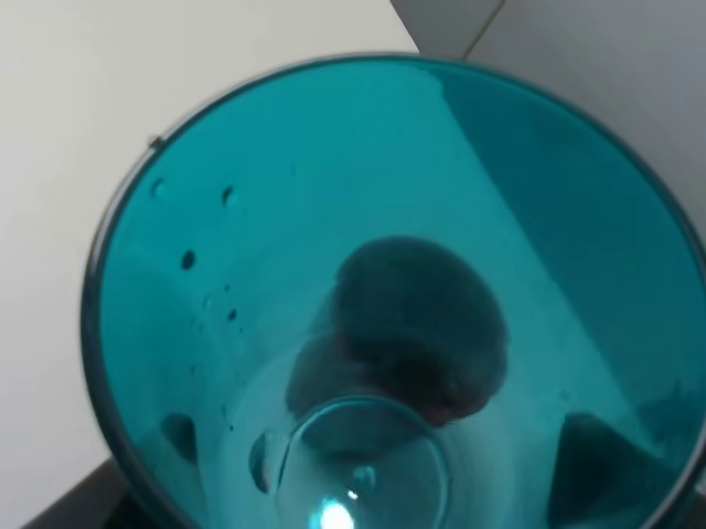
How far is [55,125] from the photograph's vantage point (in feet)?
1.09

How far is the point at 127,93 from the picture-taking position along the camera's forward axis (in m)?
0.35

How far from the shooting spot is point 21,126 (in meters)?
0.33

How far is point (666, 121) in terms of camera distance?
473 millimetres

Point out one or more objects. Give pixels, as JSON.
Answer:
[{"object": "teal cup", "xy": [386, 287]}]

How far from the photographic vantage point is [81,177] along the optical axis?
327 mm

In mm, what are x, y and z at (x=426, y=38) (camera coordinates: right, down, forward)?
(64, -207, 615)

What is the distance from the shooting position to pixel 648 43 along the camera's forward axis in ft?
1.52

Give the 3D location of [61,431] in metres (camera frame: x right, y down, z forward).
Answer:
(-0.121, 0.068, 0.278)

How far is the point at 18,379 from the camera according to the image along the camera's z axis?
0.28m

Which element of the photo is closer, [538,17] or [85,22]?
[85,22]

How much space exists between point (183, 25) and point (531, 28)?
279mm

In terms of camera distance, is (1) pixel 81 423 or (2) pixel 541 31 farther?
(2) pixel 541 31

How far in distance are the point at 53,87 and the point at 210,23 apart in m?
0.10

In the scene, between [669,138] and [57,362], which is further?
[669,138]

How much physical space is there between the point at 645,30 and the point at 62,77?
0.37 m

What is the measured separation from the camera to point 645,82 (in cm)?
47.4

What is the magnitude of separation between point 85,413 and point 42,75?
0.566ft
